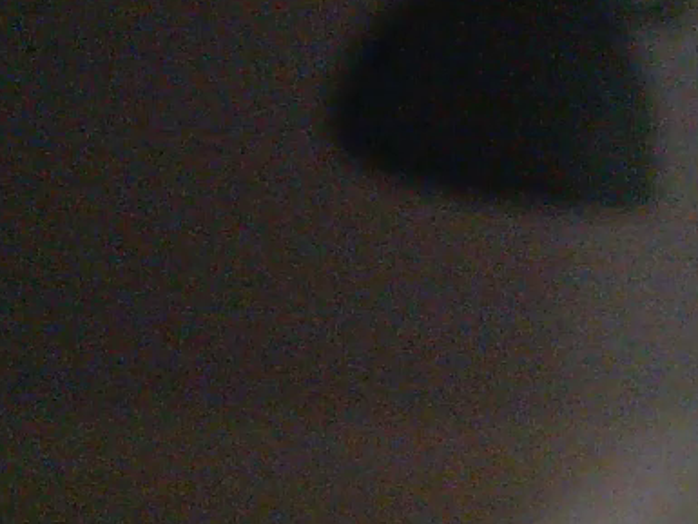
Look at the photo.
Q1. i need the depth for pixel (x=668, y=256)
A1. The camera is 127 millimetres from pixel (x=668, y=256).

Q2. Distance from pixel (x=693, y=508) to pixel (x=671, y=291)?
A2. It's about 46 millimetres.

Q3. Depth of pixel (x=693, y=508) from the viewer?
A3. Pixel (x=693, y=508) sits about 138 millimetres away.

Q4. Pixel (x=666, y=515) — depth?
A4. The depth is 133 millimetres.

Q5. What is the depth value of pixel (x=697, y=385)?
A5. 135 millimetres from the camera.

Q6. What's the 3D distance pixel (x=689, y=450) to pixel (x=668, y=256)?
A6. My estimate is 39 millimetres.

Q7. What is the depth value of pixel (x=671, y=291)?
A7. Roughly 128 millimetres.

